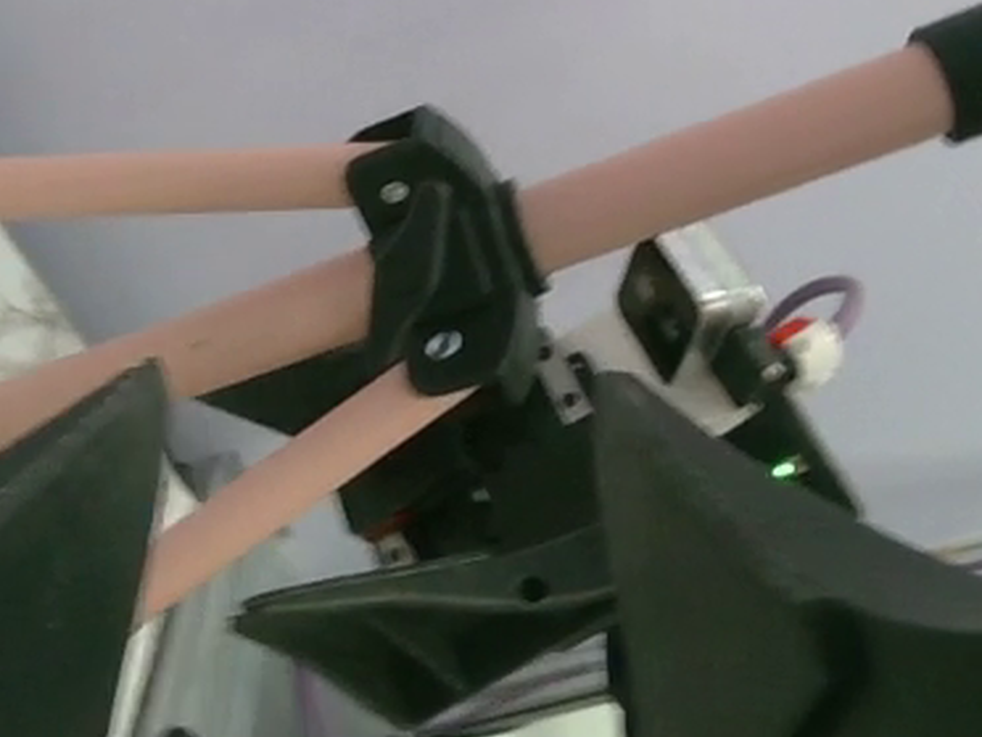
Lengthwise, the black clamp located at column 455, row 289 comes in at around 55 mm.
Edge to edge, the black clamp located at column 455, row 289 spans 30 mm.
